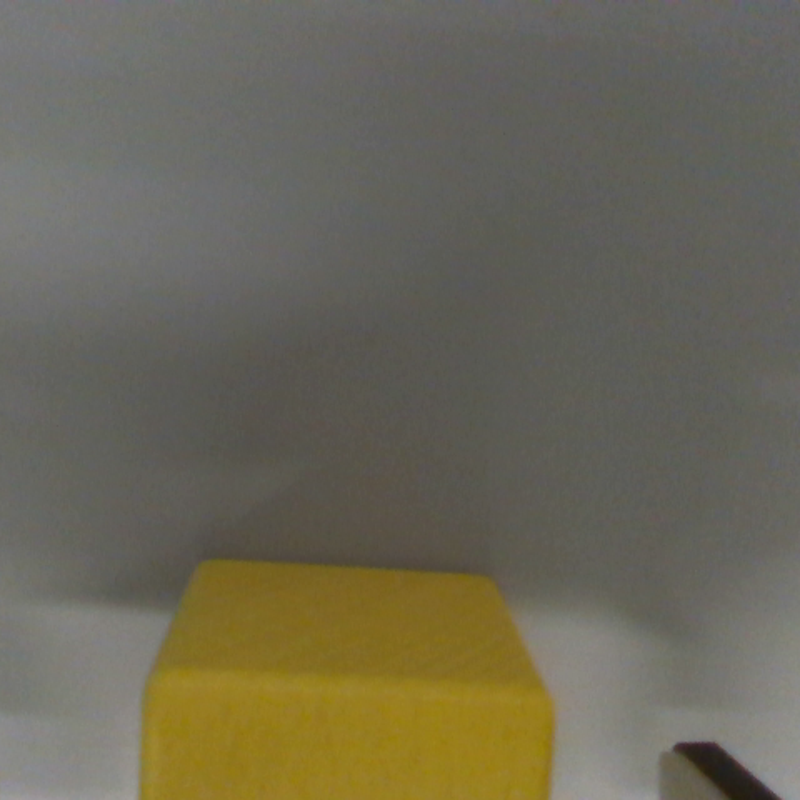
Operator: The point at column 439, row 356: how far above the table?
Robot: Its height is 0.0 centimetres.
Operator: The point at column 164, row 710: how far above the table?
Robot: It's 4.0 centimetres up.
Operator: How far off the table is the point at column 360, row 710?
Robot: Its height is 4.0 centimetres.
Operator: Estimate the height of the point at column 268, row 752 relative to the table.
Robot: It's 4.0 centimetres up.
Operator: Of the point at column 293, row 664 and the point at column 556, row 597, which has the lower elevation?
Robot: It's the point at column 556, row 597.
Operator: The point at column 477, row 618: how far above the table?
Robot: It's 1.8 centimetres up.
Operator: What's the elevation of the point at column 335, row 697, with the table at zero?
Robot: It's 4.0 centimetres up.
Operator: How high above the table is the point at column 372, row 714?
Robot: It's 4.0 centimetres up.
